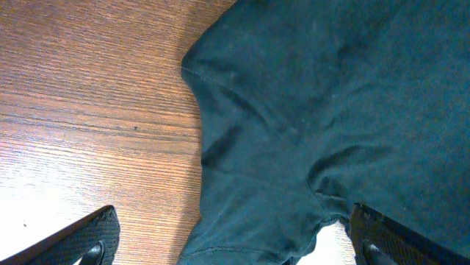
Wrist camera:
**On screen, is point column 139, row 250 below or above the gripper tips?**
Point column 139, row 250 appears below the gripper tips in the 2D image.

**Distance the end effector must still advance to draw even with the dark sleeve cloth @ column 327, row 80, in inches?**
Around 4.5 in forward.

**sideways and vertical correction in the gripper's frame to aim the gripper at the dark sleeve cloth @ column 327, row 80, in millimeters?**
Move the gripper 72 mm to the right and 27 mm up.

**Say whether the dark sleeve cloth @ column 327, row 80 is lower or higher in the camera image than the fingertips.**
The dark sleeve cloth @ column 327, row 80 is higher in the camera image.

